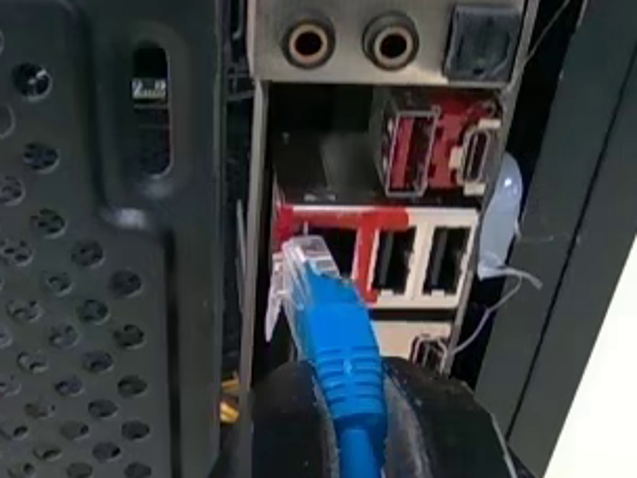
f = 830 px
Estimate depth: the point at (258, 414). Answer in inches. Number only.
3.0
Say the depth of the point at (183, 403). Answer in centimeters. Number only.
14.5
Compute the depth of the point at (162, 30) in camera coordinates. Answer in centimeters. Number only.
11.1
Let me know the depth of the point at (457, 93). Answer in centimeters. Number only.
12.9
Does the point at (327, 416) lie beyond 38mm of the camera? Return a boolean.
true
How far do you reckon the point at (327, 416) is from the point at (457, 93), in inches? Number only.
2.7
